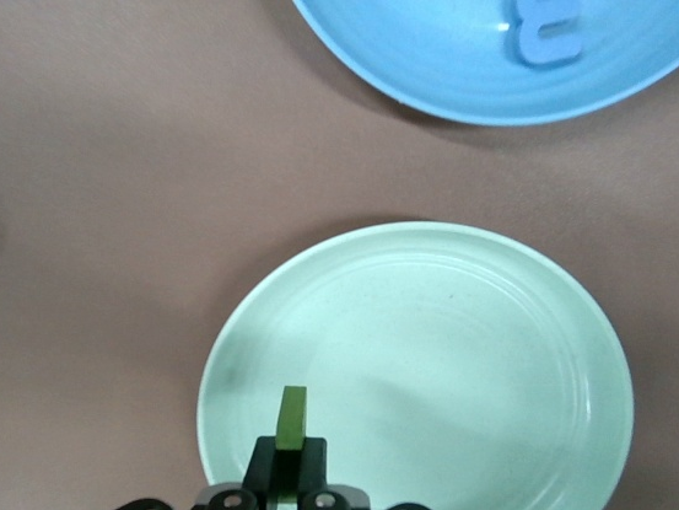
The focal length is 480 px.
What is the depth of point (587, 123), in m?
0.206
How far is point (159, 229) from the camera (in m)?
0.225
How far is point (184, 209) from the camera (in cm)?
22.2
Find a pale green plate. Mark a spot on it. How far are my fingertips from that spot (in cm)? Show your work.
Where the fingertips would meet: pixel (290, 480), depth ≈ 16.4 cm
Pale green plate: pixel (462, 369), depth ≈ 23.4 cm
Forward = object depth − fingertip depth = 23.4 − 16.4 = 7.0 cm
Right of the fingertips ≈ 8.0 cm
Down from the fingertips ≈ -2.8 cm
Total distance = √(forward² + right² + down²) = √(7.0² + 8.0² + (-2.8)²) = 11.0 cm
